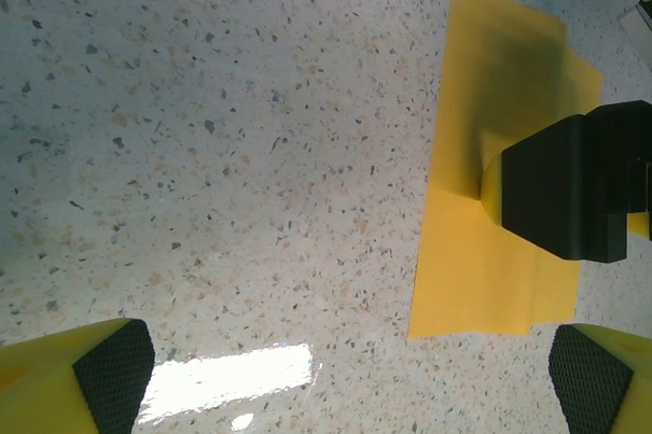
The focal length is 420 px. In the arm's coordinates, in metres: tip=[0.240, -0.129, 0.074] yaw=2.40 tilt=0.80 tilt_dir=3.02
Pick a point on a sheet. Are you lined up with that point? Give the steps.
Sheet: pixel (485, 263)
Where the gripper would land if lowered straight down: (227, 280)
Offset right in the picture: about 0.153 m
Offset up in the picture: about -0.014 m (as if seen from straight overhead; perspective puts the point's pixel above the landing spot)
Picture right, in the arm's axes = (cos(yaw), sin(yaw)) = (cos(2.40), sin(2.40)) = (-0.737, 0.675)
Picture up, in the arm's axes = (-sin(yaw), cos(yaw)) = (-0.675, -0.737)
Move = offset right * picture right + offset up * picture up = 0.153 * (-0.737, 0.675) + (-0.014) * (-0.675, -0.737) = (-0.103, 0.114) m
Goal = tip + move = (0.240, -0.129) + (-0.103, 0.114) = (0.137, -0.015) m
Distance to move = sqrt((-0.103)^2 + 0.114^2) = 0.154 m
Lined up (within 0.02 m)? 0.154 >= 0.02, so no
